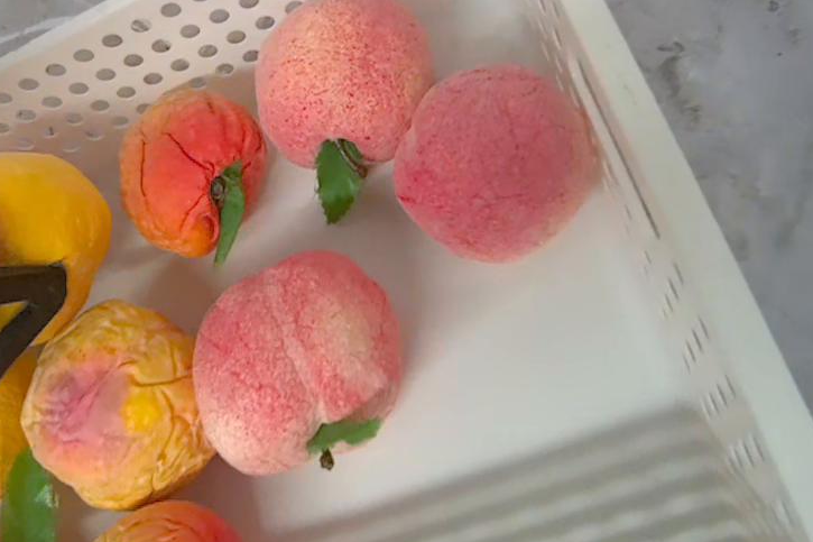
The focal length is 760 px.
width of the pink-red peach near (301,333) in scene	70 millimeters
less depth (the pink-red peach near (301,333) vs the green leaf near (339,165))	The pink-red peach
